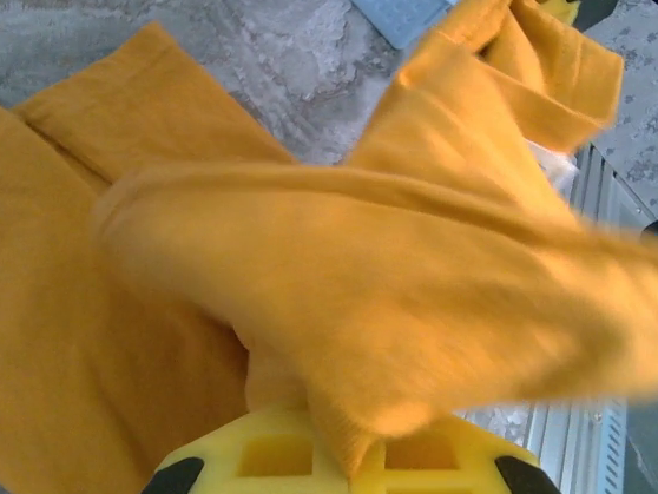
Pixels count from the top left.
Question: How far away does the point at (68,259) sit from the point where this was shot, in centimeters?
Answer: 24.8

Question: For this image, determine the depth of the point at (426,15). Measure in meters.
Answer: 0.460

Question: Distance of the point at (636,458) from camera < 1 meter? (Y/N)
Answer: Y

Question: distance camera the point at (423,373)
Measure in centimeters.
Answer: 6.2

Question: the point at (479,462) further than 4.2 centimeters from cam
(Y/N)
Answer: Y

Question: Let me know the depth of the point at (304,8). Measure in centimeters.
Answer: 44.4

